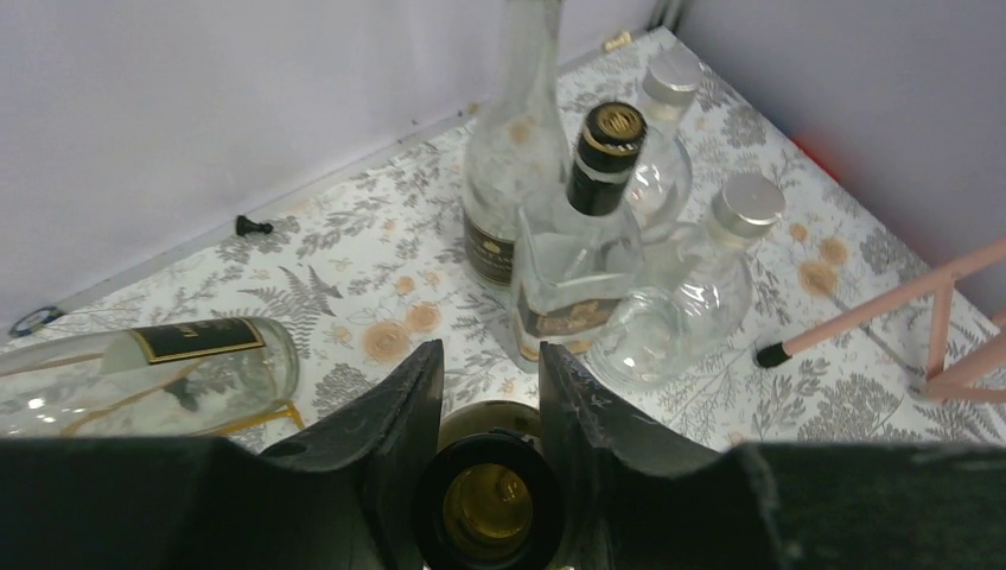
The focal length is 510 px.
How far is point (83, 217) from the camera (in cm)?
42.7
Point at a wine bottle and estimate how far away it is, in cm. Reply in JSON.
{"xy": [183, 379], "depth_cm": 35.5}
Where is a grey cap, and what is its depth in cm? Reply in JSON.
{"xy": [672, 80], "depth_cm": 29.3}
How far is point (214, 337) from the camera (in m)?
0.358
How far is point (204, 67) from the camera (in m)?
0.387
